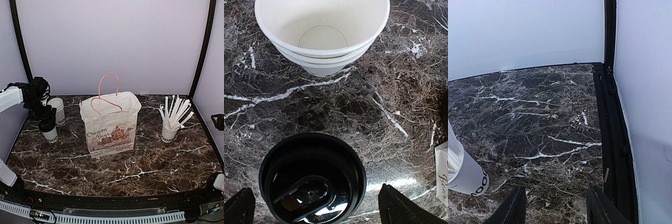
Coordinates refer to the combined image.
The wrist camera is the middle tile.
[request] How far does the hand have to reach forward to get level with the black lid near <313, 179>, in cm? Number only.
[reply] 1.5
